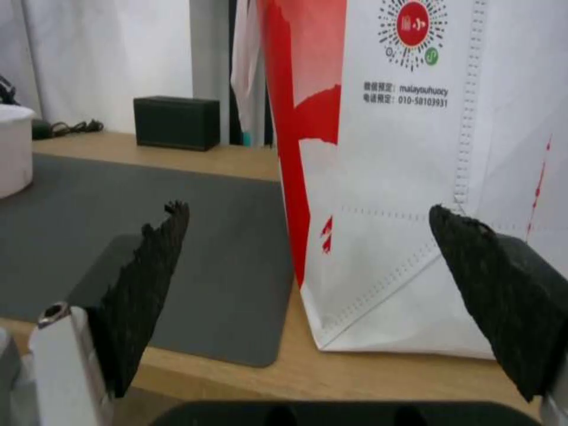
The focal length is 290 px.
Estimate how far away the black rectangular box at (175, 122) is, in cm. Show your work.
True size ≈ 22.5 cm
Opposite edges: (135, 119), (219, 126)
Apparent size = √((219 - 135)² + (126 - 119)²) = 84 px
Depth = focal length × true size / apparent size = 290 × 22.5 / 84 = 77.7 cm
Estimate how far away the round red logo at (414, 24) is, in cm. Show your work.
True size ≈ 2.1 cm
Opposite edges: (396, 24), (429, 24)
Apparent size = 429 - 396 = 33 px
Depth = focal length × true size / apparent size = 290 × 2.1 / 33 = 18.5 cm
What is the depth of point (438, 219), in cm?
11.3
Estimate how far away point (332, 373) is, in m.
0.235
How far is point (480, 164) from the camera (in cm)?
20.1
